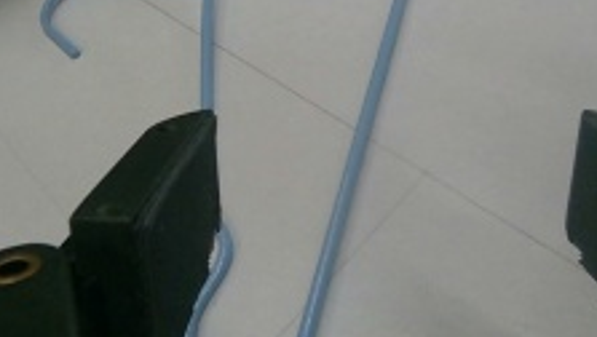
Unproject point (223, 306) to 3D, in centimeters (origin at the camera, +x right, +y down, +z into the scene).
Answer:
(-2.2, 4.2, 18.5)

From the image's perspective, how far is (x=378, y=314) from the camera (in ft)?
0.548

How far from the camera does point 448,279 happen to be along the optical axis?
16.5 cm

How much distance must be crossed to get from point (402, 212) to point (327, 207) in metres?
0.025

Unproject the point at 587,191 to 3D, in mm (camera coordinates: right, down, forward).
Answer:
(50, 4, 98)

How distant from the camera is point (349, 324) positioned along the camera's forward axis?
169 mm

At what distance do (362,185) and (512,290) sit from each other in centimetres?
5.7

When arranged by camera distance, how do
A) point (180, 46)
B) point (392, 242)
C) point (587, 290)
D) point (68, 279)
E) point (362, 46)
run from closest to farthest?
point (68, 279) → point (587, 290) → point (392, 242) → point (362, 46) → point (180, 46)

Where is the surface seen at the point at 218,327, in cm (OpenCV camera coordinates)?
(-2.4, 4.8, 18.1)

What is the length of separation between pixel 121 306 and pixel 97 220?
0.036 ft

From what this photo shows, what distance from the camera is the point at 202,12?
0.883 feet

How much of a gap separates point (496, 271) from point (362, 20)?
0.389ft

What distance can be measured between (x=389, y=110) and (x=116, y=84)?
5.03 inches

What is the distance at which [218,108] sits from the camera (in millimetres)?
233

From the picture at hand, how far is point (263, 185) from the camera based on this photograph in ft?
0.672

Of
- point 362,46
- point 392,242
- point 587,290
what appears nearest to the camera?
point 587,290

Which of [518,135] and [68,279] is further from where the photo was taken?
[518,135]

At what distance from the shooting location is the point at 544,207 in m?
0.166

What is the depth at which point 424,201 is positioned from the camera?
0.181m

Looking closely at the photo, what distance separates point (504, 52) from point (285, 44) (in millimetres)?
89

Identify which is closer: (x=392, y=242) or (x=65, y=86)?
(x=392, y=242)

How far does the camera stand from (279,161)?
0.208 metres

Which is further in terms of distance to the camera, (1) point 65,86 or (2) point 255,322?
(1) point 65,86
